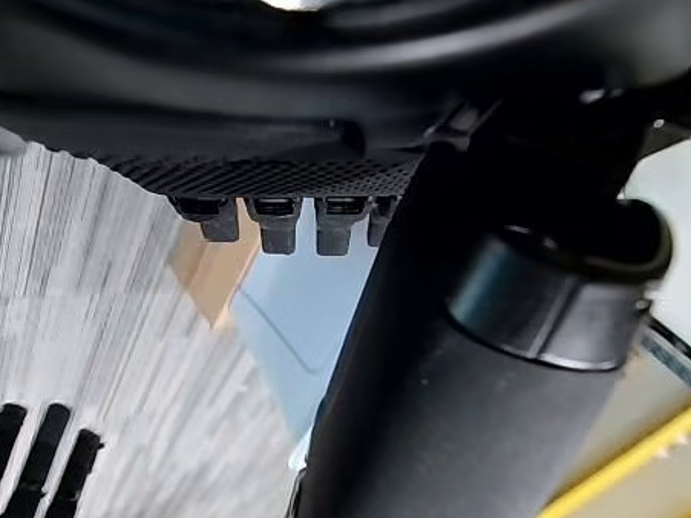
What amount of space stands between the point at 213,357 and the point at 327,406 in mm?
1218

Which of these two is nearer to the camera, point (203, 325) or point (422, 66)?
point (422, 66)

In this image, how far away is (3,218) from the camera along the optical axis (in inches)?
25.56

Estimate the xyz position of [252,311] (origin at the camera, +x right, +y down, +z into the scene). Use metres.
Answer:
(-0.153, 0.087, 0.743)

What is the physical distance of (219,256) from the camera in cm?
78.9

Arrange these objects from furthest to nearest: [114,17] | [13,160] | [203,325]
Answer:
[203,325] → [13,160] → [114,17]

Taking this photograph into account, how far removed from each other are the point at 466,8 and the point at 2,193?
2.499 feet

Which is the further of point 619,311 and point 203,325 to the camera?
point 203,325

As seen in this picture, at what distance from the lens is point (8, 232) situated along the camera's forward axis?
0.665 metres

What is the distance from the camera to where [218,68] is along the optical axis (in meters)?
0.051

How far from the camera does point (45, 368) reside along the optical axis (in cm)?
86.6

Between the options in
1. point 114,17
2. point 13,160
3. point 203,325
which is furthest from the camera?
point 203,325

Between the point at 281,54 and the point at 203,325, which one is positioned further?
the point at 203,325

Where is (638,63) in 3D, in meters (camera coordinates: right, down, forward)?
(0.030, -0.020, 0.051)

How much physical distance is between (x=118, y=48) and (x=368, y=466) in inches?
2.27

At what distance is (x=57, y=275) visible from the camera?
2.469 ft

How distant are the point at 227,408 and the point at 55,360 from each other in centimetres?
70.4

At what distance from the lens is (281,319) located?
0.688 m

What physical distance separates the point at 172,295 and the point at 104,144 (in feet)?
3.132

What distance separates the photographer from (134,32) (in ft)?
0.158

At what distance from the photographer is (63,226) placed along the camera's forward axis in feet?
2.317

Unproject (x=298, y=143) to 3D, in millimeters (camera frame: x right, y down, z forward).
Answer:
(-6, -15, 61)

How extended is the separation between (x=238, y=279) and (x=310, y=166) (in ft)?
2.318
